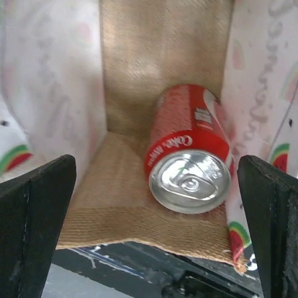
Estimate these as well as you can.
> How far forward is the red can located at (190, 150), measured from the fingertips along where the gripper points?
About 21 mm.
> Which way should I jog the tool to line it up with the red can located at (190, 150), left or right?
Right.
